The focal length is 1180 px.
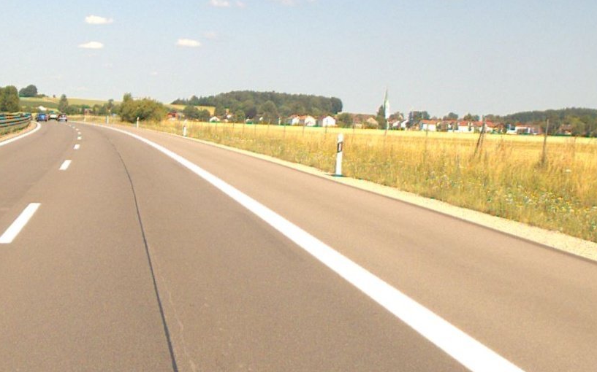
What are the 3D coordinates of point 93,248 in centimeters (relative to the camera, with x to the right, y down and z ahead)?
(-231, 68, 1323)

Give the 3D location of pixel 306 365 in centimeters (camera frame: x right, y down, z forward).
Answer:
(4, 104, 733)

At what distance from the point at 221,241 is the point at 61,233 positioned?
2154mm

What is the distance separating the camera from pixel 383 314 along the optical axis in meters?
9.34

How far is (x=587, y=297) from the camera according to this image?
10482mm

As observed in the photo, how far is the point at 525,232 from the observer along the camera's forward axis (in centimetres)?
1637

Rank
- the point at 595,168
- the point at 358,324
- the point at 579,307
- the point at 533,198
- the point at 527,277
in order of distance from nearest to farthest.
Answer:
1. the point at 358,324
2. the point at 579,307
3. the point at 527,277
4. the point at 533,198
5. the point at 595,168

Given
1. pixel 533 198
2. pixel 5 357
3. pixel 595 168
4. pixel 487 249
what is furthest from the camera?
pixel 595 168

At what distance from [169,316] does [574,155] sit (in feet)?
50.4

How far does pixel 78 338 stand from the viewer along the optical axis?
7996mm

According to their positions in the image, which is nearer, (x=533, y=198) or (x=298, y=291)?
(x=298, y=291)

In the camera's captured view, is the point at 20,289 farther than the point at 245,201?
No

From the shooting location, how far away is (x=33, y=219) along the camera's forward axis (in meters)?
16.5

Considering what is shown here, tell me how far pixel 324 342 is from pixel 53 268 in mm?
4298

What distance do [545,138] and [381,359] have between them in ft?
66.2

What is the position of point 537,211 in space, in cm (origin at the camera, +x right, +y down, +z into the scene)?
(371, 35, 1913)

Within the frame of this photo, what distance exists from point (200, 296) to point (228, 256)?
9.54 feet

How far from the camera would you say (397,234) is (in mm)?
15371

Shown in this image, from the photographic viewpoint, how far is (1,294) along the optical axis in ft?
31.9

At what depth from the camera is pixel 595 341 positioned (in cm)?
842

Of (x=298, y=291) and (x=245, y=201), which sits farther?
(x=245, y=201)

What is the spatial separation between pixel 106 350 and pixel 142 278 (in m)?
3.28

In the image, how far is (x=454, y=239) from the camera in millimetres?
14865
